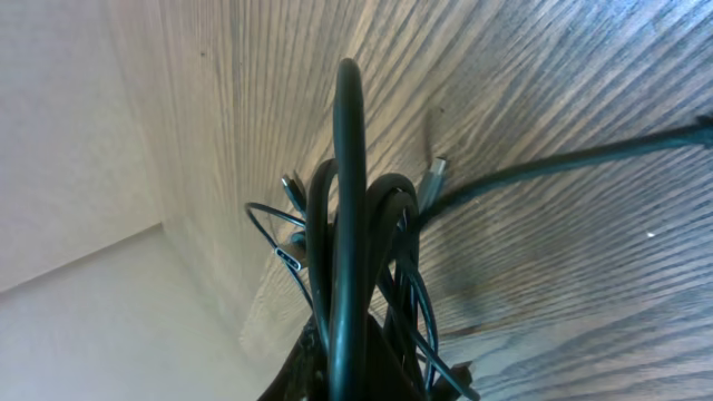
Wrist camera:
Input: What is the true 3D distance from point <272, 260> to point <245, 234>?
(1) 29 millimetres
(2) 113 millimetres
(3) 223 millimetres
(4) 58 millimetres
Output: (4)
Input: What is the true 3D distance from point <109, 49> to point <375, 172>?
(1) 275 millimetres
(2) 497 millimetres
(3) 84 millimetres
(4) 152 millimetres
Output: (2)
Input: What is the true 3D distance from point <563, 203> to point <646, 324>?
(1) 55 millimetres
(2) 14 millimetres
(3) 27 millimetres
Output: (1)
Input: Give me the depth of point <563, 203>.
(1) 136 millimetres
(2) 223 millimetres
(3) 84 millimetres
Output: (1)
